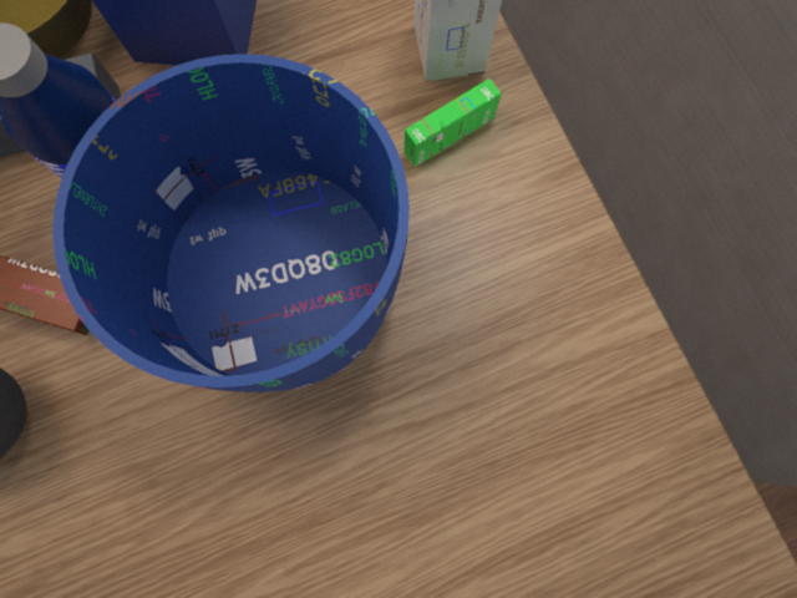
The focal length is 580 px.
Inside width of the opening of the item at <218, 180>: 158mm
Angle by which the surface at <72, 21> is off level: 69 degrees
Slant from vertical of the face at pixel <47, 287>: 90 degrees
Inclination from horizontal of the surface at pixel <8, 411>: 80 degrees
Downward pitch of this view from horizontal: 76 degrees
